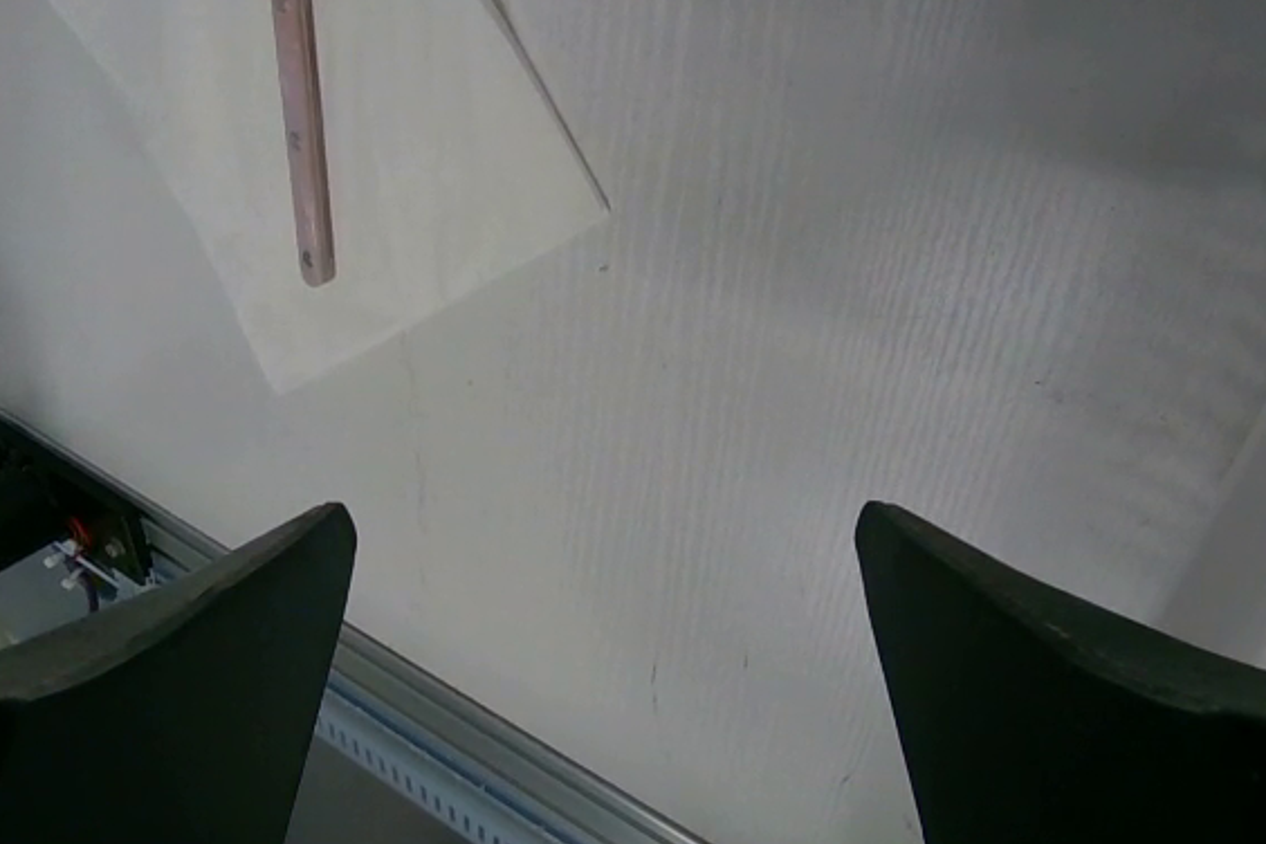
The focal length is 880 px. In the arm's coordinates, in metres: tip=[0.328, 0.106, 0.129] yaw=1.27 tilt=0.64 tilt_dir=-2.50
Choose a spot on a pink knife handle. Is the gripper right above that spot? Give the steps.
Pink knife handle: pixel (290, 1)
Spot straight below the gripper: (832, 297)
Offset right in the picture: about -0.190 m
Offset up in the picture: about 0.068 m
Picture right, in the arm's axes = (cos(yaw), sin(yaw)) = (cos(1.27), sin(1.27)) = (0.296, 0.955)
Picture up, in the arm's axes = (-sin(yaw), cos(yaw)) = (-0.955, 0.296)
Move = offset right * picture right + offset up * picture up = -0.190 * (0.296, 0.955) + 0.068 * (-0.955, 0.296) = (-0.121, -0.161) m
New position = tip + move = (0.328, 0.106) + (-0.121, -0.161) = (0.207, -0.055) m
Distance to move = sqrt((-0.121)^2 + (-0.161)^2) = 0.201 m
Lined up (within 0.02 m)? 0.201 >= 0.02, so no
